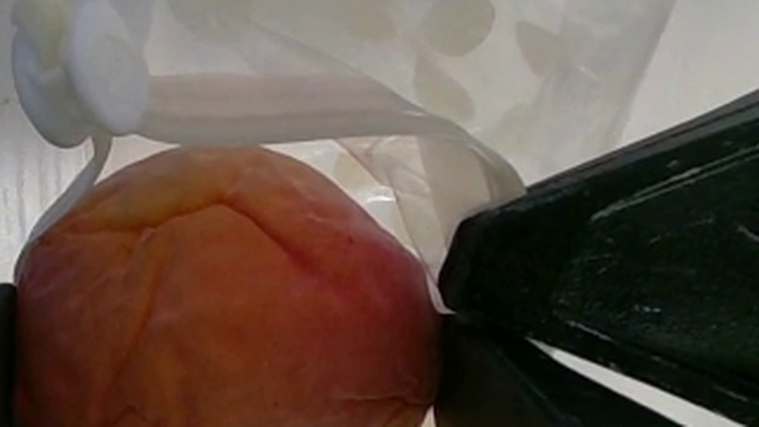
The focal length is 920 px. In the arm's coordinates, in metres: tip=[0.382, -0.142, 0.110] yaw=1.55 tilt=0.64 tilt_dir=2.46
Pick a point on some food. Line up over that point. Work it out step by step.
Food: pixel (227, 364)
Going straight down, the gripper lands at: (236, 316)
Gap right in the picture ≈ -0.014 m
Gap up in the picture ≈ 0.011 m, after correcting for the viewing angle (in raw pixels, the point is below the landing spot)
Picture right, in the arm's axes = (cos(yaw), sin(yaw)) = (cos(1.55), sin(1.55)) = (0.021, 1.000)
Picture up, in the arm's axes = (-sin(yaw), cos(yaw)) = (-1.000, 0.021)
Move = gap right · picture right + gap up · picture up = -0.014 · (0.021, 1.000) + 0.011 · (-1.000, 0.021) = (-0.011, -0.014) m
Target = tip + move = (0.382, -0.142) + (-0.011, -0.014) = (0.371, -0.156) m
Length of the move = √((-0.011)² + (-0.014)²) = 0.018 m
Already lined up (within 0.02 m)? 0.018 < 0.02, so yes
